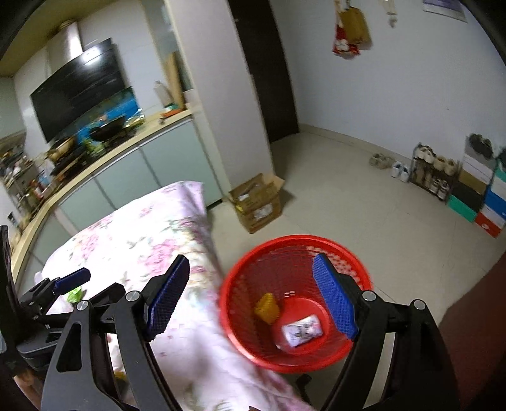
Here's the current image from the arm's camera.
**the cardboard box at pixel (255, 200), width**
~30.2cm.

